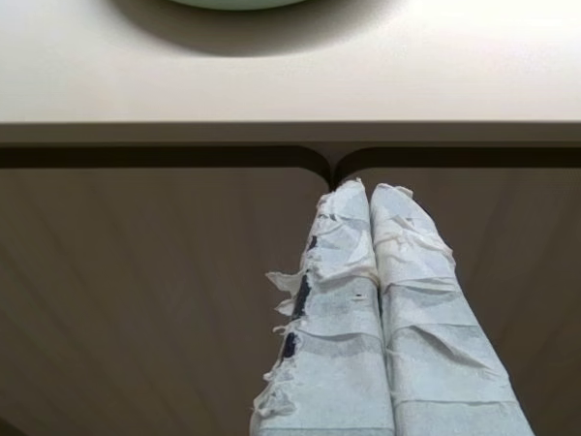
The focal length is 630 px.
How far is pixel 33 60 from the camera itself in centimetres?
31.5

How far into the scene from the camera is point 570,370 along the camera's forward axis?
1.748 ft

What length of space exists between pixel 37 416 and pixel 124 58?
509 millimetres

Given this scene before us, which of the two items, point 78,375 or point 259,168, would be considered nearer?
point 259,168

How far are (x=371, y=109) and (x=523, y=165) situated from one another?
81mm

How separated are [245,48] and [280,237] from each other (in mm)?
109

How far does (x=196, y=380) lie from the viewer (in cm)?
57.3

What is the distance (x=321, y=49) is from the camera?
1.010ft

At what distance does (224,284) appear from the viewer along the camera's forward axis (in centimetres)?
41.5

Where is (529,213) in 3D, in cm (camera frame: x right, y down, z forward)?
(12.9, -0.2, 33.5)

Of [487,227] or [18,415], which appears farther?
[18,415]

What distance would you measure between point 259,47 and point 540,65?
135mm

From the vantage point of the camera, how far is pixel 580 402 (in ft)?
1.985

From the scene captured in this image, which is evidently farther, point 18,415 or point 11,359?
point 18,415

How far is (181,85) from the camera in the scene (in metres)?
0.300

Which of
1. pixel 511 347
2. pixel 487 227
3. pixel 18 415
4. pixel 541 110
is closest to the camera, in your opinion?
pixel 541 110

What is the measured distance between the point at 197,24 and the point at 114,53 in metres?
0.043

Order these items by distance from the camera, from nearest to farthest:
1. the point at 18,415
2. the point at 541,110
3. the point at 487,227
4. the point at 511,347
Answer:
the point at 541,110 < the point at 487,227 < the point at 511,347 < the point at 18,415

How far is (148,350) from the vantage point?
513mm

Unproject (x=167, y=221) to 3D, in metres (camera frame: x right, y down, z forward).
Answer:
(-0.069, 0.002, 0.354)

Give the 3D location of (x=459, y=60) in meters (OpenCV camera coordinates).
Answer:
(0.081, -0.075, 0.300)

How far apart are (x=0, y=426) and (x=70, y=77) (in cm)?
59.6

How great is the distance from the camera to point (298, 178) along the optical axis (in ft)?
1.037
